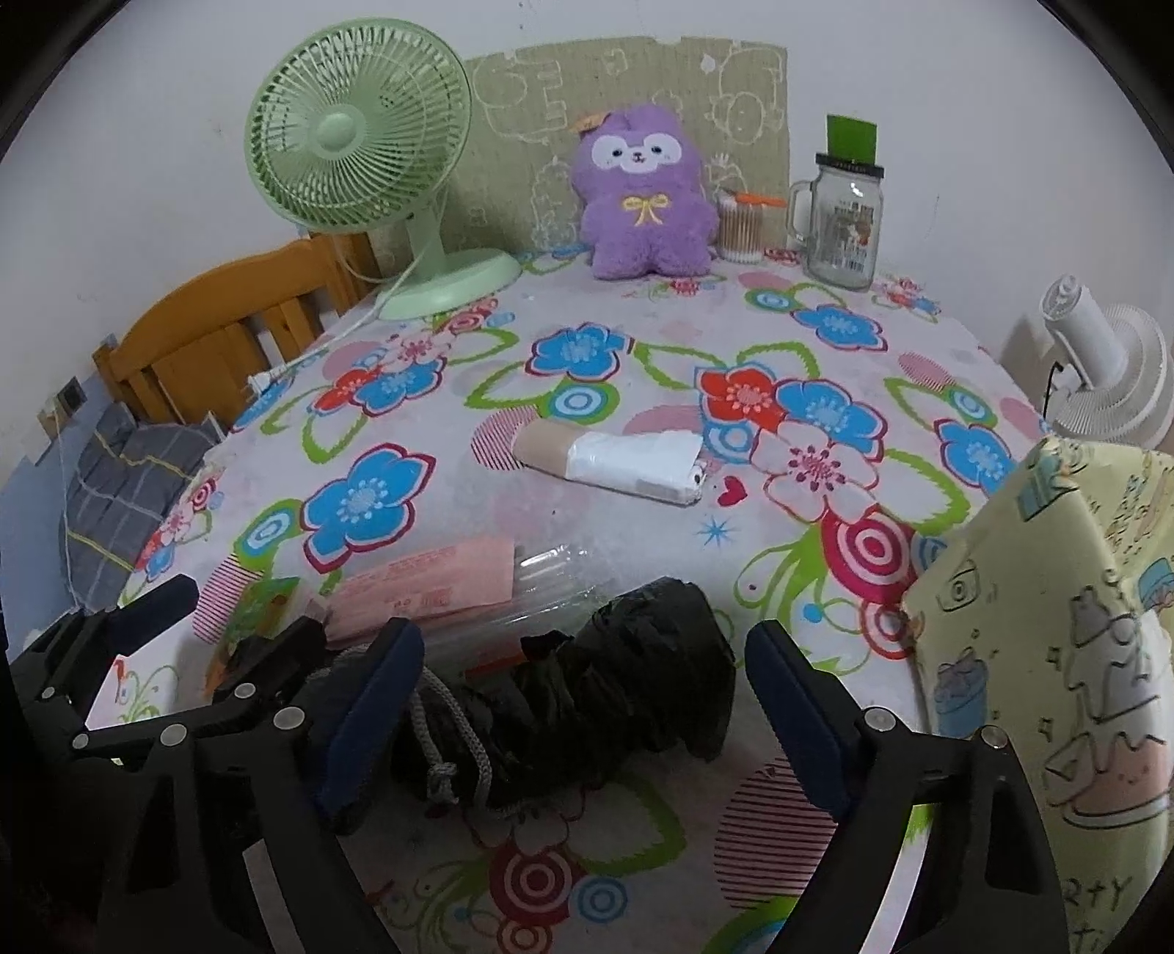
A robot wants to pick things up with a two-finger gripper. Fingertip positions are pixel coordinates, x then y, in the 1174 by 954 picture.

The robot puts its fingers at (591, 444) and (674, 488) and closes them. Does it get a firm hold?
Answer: No

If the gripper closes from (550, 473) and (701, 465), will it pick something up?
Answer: No

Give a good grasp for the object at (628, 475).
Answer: [[599, 525], [646, 423]]

